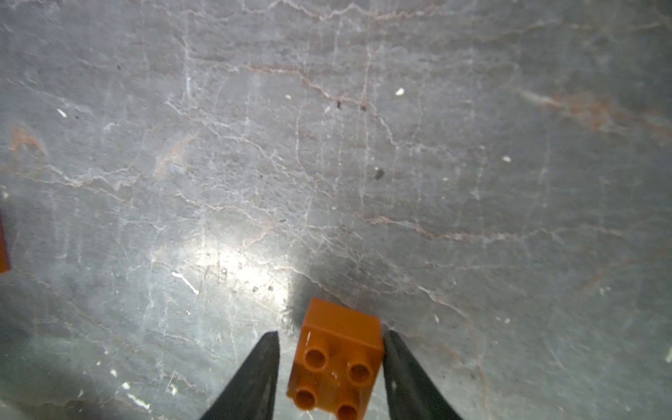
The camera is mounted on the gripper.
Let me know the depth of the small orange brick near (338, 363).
~0.086 m.
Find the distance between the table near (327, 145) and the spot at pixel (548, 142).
~0.082 m.
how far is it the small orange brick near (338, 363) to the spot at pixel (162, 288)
~0.091 m.
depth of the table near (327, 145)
~0.096 m.
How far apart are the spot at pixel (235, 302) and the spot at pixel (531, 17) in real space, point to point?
~0.157 m.
